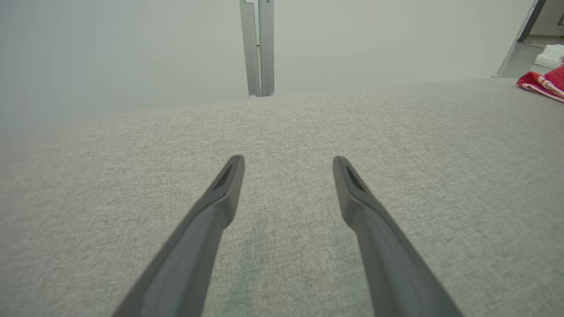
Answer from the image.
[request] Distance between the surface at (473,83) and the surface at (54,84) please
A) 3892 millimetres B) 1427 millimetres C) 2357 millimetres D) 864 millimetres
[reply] D)
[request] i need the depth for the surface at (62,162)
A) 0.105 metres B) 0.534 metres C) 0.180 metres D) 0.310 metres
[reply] C)
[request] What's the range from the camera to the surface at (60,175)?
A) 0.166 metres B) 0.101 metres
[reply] A)
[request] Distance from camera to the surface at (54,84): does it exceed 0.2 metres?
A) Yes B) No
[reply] A)
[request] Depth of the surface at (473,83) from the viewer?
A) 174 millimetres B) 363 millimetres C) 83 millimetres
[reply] B)
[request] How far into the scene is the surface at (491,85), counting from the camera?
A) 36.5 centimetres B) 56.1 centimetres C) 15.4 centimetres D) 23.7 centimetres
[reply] A)
